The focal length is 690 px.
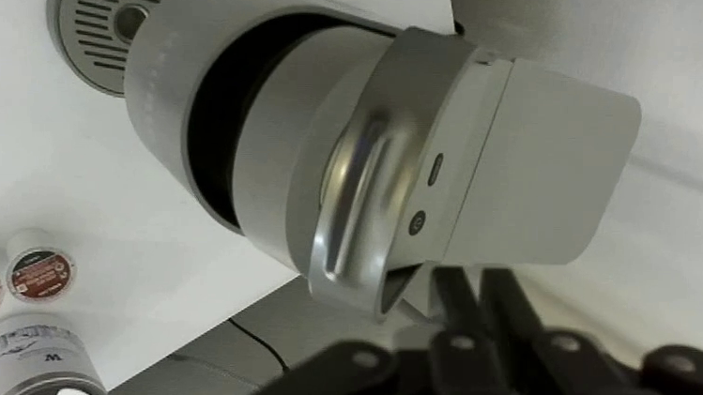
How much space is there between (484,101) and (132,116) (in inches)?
6.94

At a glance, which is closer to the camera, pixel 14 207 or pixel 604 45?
pixel 14 207

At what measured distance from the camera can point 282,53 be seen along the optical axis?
284mm

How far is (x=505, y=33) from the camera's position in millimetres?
949

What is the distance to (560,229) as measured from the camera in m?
0.418

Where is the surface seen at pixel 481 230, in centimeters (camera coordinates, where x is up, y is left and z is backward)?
(-1.8, -7.2, -38.0)

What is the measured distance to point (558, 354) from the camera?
0.124 meters

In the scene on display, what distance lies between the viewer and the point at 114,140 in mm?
560

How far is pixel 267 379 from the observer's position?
1.112 metres

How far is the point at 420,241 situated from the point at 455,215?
0.085 ft

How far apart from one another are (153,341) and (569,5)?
0.610m

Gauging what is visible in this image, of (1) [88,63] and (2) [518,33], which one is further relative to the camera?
(2) [518,33]

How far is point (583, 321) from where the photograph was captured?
111.0 cm

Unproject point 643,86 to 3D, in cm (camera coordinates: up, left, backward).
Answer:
(12.8, -33.9, -80.5)

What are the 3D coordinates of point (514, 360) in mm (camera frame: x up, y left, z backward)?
(-34, -34, -143)

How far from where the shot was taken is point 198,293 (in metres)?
0.662

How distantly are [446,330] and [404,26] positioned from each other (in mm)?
569

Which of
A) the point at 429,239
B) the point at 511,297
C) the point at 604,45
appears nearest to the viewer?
the point at 511,297

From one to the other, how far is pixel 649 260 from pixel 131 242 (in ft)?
2.228

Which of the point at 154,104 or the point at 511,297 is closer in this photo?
the point at 511,297

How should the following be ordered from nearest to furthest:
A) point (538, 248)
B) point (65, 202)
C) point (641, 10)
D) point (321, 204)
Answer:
point (321, 204) → point (538, 248) → point (65, 202) → point (641, 10)

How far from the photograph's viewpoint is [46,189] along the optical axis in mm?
545

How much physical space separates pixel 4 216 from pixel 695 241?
2.502 feet
